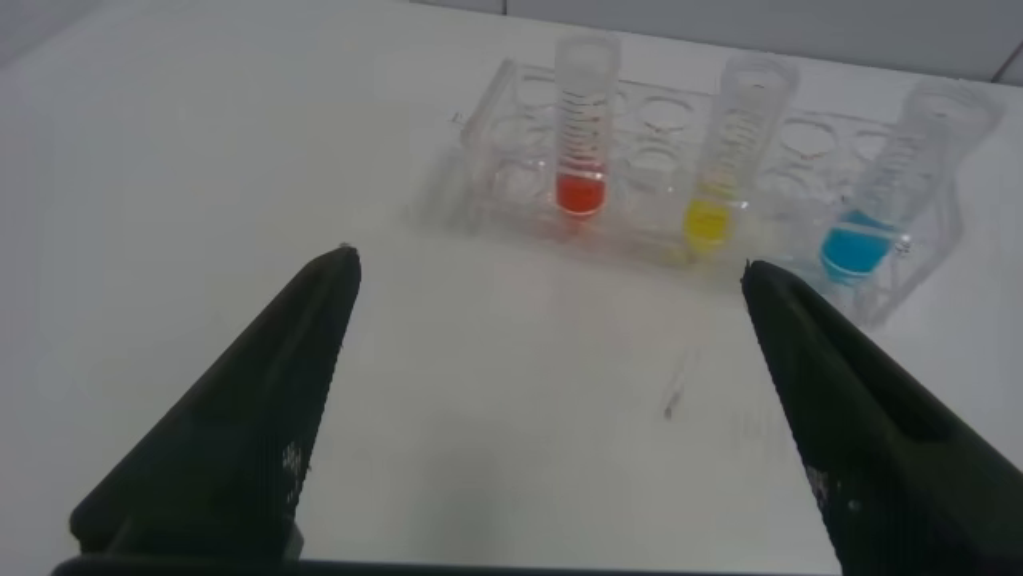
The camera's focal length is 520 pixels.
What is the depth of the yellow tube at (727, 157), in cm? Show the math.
Physical size ~ 2.9 cm
Edges: (704, 147), (757, 170)
Apparent size = sqrt((757 - 704)**2 + (170 - 147)**2) = 58 px
Distance from the camera = focal length * physical size / apparent size = 520 * 2.9 / 58 = 26.0 cm
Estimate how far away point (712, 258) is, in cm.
30.7
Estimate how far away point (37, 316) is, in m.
0.315
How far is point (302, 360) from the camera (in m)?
0.090
